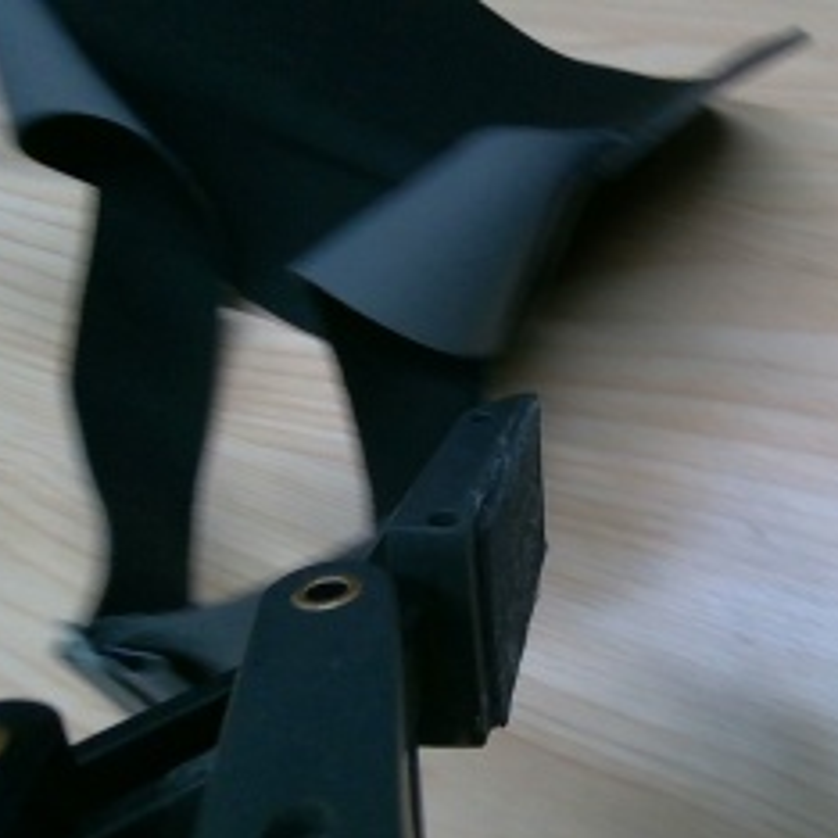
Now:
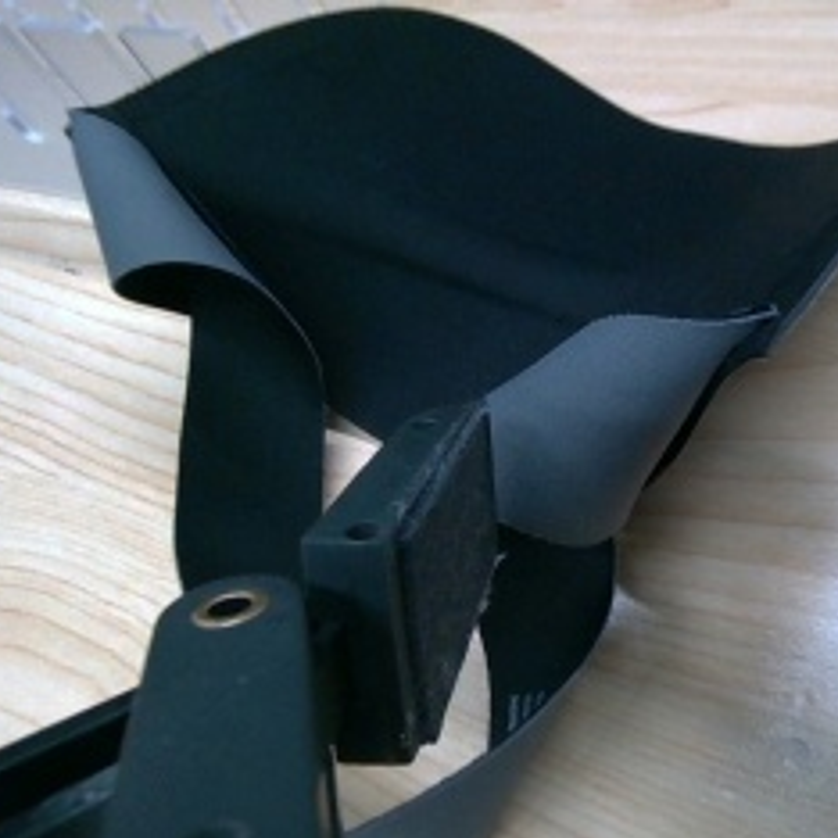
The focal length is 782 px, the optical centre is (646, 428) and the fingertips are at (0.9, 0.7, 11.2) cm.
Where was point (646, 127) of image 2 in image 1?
[551, 55]
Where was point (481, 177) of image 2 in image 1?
[394, 88]
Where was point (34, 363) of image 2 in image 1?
out of view
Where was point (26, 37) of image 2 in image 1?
out of view
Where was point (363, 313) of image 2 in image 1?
[265, 203]
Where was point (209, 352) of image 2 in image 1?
[113, 222]
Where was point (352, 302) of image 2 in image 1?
[254, 193]
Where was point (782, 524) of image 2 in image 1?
[650, 391]
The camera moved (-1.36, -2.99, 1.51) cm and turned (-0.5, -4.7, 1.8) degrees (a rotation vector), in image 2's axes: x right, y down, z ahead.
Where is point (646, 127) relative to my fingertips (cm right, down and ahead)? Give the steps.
Same point in image 1: (551, 55)
Lens distortion: small
With the camera's turn undone = (551, 55) rotated by (0.5, 4.7, -1.8) degrees = (604, 51)
Disparity in y = 51 - 127 = -76 px
Pixels from centre = 51 - 428 = -377 px
Depth = (focal length * move down - pixels from centre * move ahead) / disparity = (782 * (-2.99) - (-377) * 1.51) / (-76) = (-2338.18 - (-569.27)) / (-76) = -1768.91 / (-76) = 23.3 cm
Right of the camera = (x - centre x) * depth / focal length = (646 - 646) * 23.3 / 782 = 0.0 cm
Down from the camera = (y - centre y) * depth / focal length = (127 - 428) * 23.3 / 782 = -9.0 cm
From the fingertips = (right, down, depth) - fingertips = (0.0, -9.0, 23.3) - (0.9, 0.7, 11.2) = (-0.9, -9.7, 12.1) cm
Is that point where the fingertips would close? no
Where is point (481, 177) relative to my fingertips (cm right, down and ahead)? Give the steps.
Same point in image 1: (394, 88)
Lens distortion: small
With the camera's turn undone = (394, 88) rotated by (0.5, 4.7, -1.8) degrees = (452, 95)
Disparity in y = 95 - 177 = -82 px
Pixels from centre = 95 - 428 = -333 px
Depth = (focal length * move down - pixels from centre * move ahead) / disparity = (782 * (-2.99) - (-333) * 1.51) / (-82) = (-2338.18 - (-502.83)) / (-82) = -1835.35 / (-82) = 22.4 cm
Right of the camera = (x - centre x) * depth / focal length = (481 - 646) * 22.4 / 782 = -4.7 cm
Down from the camera = (y - centre y) * depth / focal length = (177 - 428) * 22.4 / 782 = -7.2 cm
From the fingertips = (right, down, depth) - fingertips = (-4.7, -7.2, 22.4) - (0.9, 0.7, 11.2) = (-5.6, -7.9, 11.2) cm
Is that point where the fingertips would close? no
